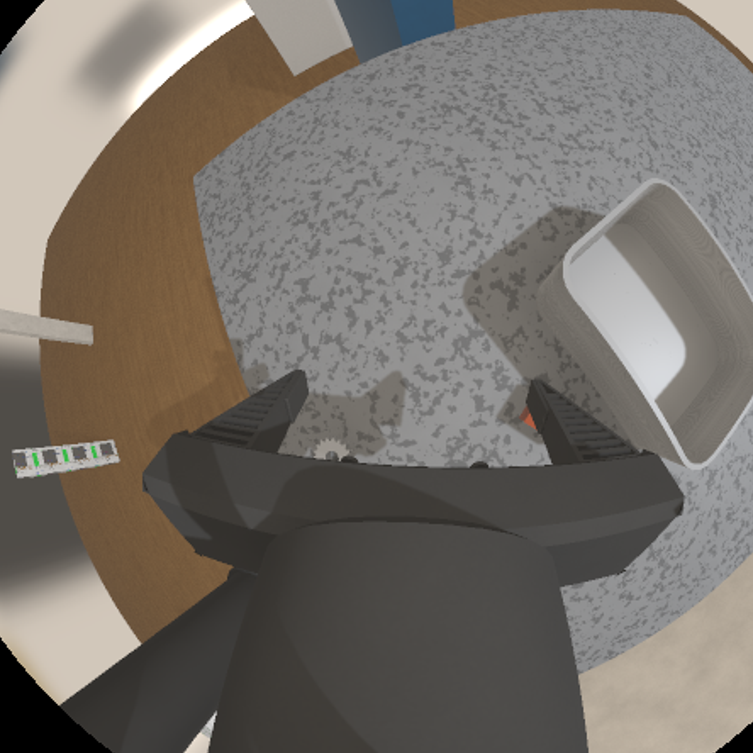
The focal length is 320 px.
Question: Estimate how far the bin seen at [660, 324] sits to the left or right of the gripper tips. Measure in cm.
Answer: Right: 20.6 centimetres

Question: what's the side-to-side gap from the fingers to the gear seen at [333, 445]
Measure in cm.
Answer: Left: 6.9 centimetres

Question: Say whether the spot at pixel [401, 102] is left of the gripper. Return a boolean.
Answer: True

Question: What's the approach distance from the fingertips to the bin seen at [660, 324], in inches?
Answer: 3.5 inches

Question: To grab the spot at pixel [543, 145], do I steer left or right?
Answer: Right

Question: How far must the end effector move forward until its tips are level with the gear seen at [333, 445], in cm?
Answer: 6.2 centimetres

